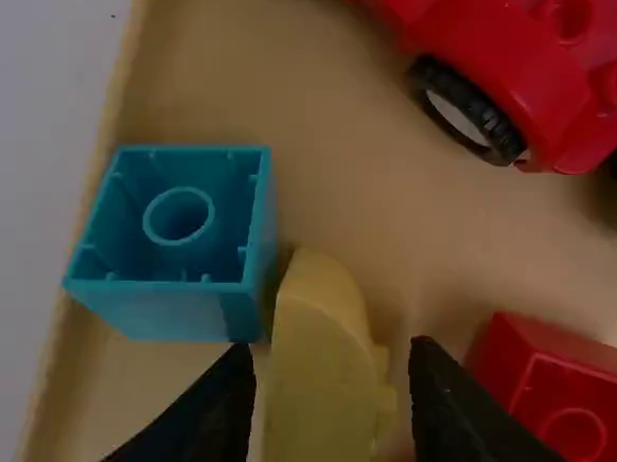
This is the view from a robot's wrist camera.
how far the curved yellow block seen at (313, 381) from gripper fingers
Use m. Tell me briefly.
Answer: Measured from the fingertips, the curved yellow block seen at (313, 381) is 0.021 meters away.
